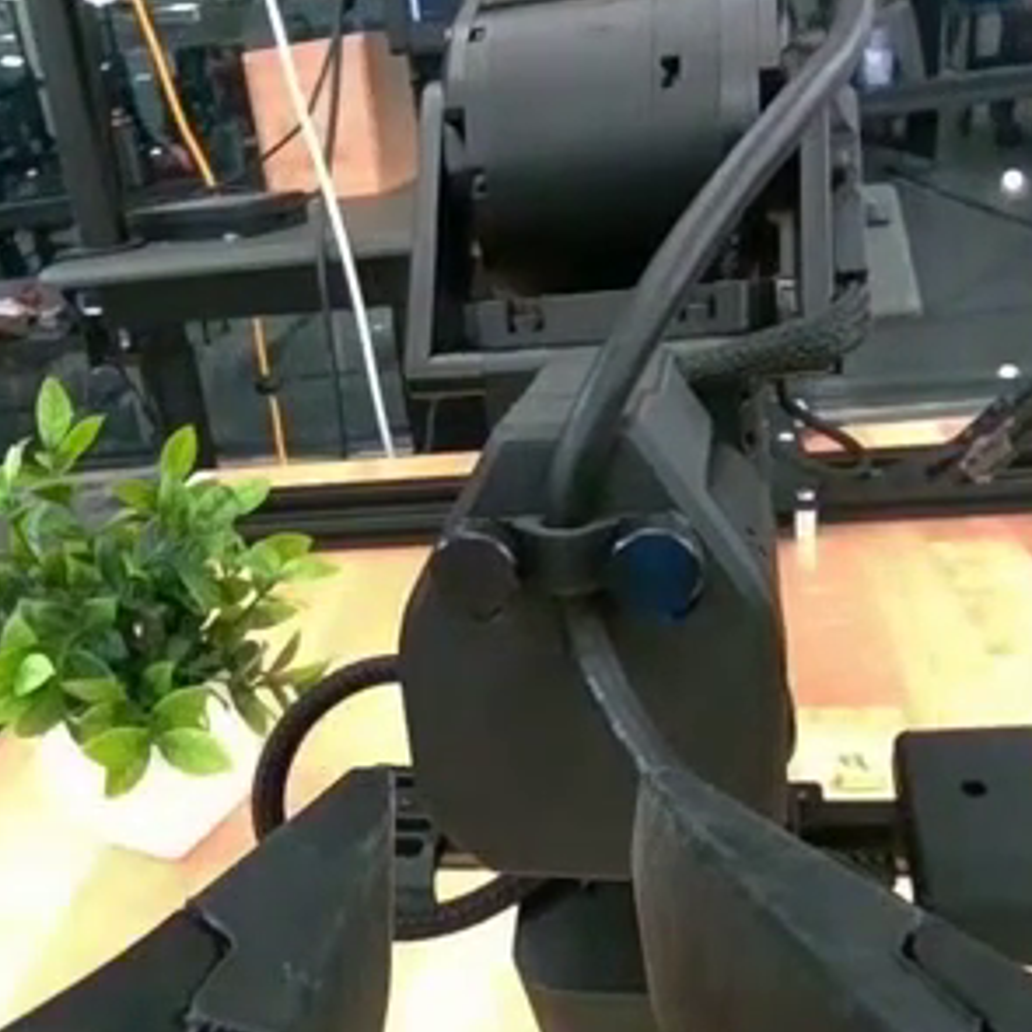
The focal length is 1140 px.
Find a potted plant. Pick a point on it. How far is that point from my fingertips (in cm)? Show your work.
Where the fingertips would meet: at (522, 823), depth ≈ 11.0 cm
Potted plant: at (106, 645), depth ≈ 41.4 cm
Forward = object depth - fingertip depth = 41.4 - 11.0 = 30.4 cm
Right of the fingertips ≈ -12.3 cm
Down from the fingertips ≈ -1.1 cm
Straight-line distance = sqrt(forward^2 + right^2 + down^2) = sqrt(30.4^2 + (-12.3)^2 + (-1.1)^2) = 32.8 cm
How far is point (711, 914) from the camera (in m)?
0.085
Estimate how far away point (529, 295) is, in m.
0.233
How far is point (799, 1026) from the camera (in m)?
0.071
